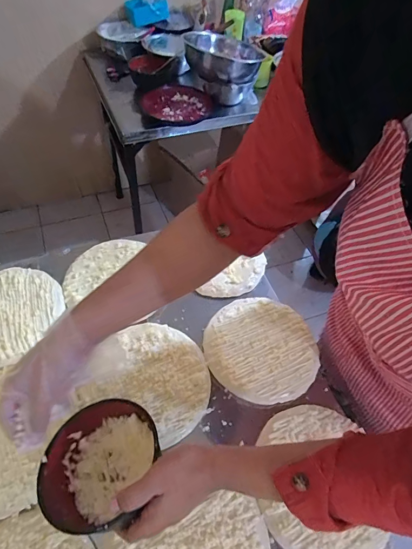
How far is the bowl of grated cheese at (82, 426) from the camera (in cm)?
43.2
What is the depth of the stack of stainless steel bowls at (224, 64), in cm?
115.4
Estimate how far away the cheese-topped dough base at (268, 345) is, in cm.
63.4
